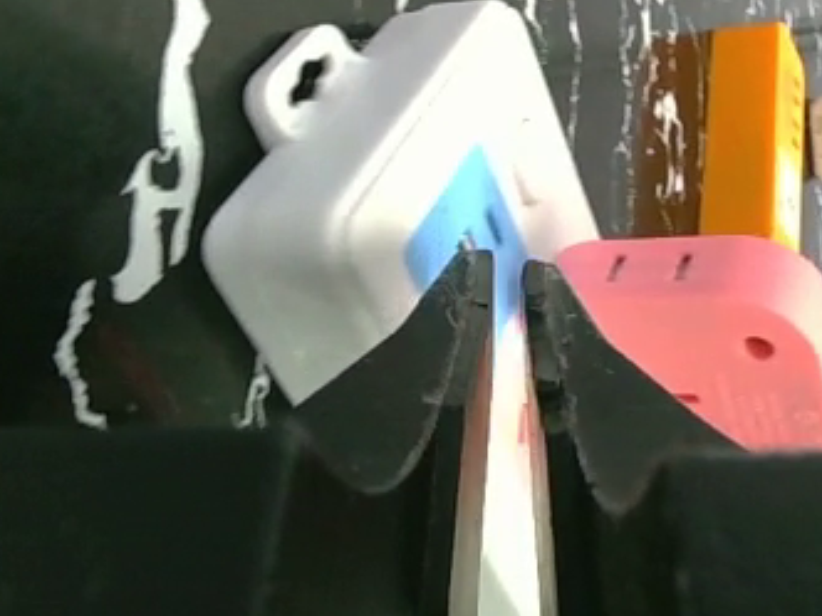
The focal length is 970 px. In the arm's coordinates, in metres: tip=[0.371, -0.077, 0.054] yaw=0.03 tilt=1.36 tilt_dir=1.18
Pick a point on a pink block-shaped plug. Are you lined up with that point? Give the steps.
Pink block-shaped plug: at (724, 317)
Where the gripper would land if lowered straight down: (493, 290)
Gap right in the picture ≈ 0.032 m
Gap up in the picture ≈ -0.003 m
Picture right, in the arm's axes = (cos(yaw), sin(yaw)) = (cos(0.03), sin(0.03)) = (1.000, 0.030)
Picture up, in the arm's axes = (-sin(yaw), cos(yaw)) = (-0.030, 1.000)
Move = gap right · picture right + gap up · picture up = 0.032 · (1.000, 0.030) + (-0.003) · (-0.030, 1.000) = (0.032, -0.002) m
Target = tip + move = (0.371, -0.077) + (0.032, -0.002) = (0.403, -0.079) m
Distance to move = √(0.032² + (-0.002)²) = 0.032 m
Lined up (within 0.02 m)? 0.032 ≥ 0.02, so no
